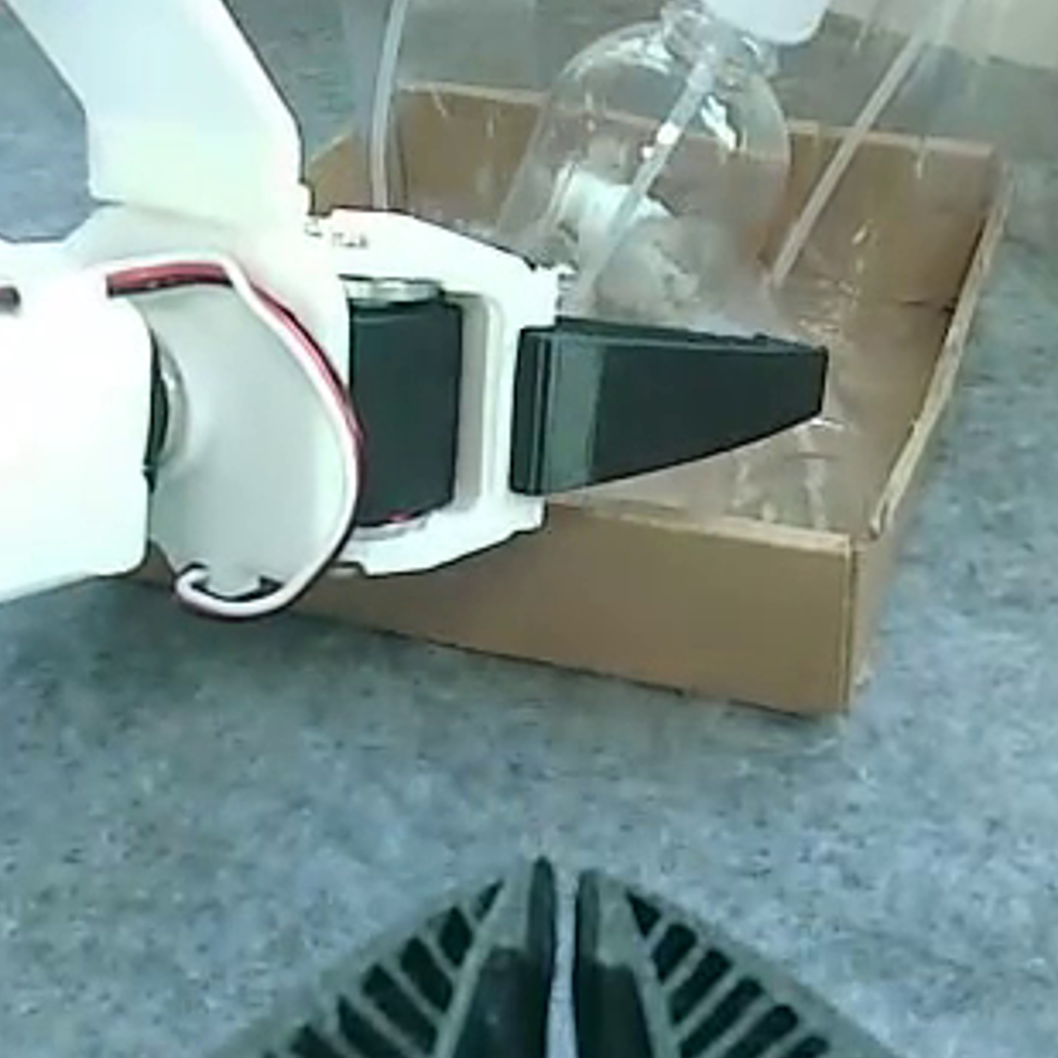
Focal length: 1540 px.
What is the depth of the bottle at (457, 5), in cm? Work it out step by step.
True size ≈ 4.2 cm
Edges: (344, 5), (535, 5)
Size in pixels = 535 - 344 = 191 px
Depth = focal length · true size / size in pixels = 1540 · 4.2 / 191 = 33.9 cm
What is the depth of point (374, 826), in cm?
25.4
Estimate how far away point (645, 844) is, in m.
0.251
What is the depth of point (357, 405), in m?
0.211
